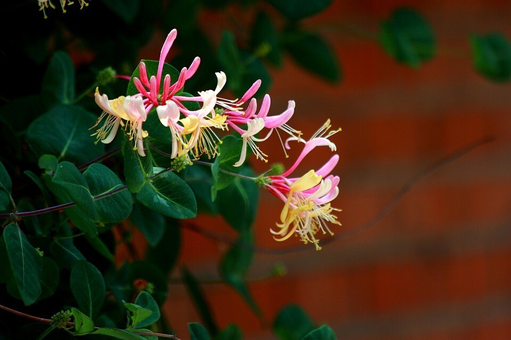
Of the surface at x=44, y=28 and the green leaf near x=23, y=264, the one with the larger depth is the surface at x=44, y=28.
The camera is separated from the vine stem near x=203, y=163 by 0.529 m.
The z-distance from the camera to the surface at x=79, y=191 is 0.484 m.
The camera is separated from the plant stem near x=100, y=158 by 0.534 m.
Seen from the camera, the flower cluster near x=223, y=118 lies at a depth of 0.497 m.
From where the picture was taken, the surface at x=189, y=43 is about 0.788 m away.
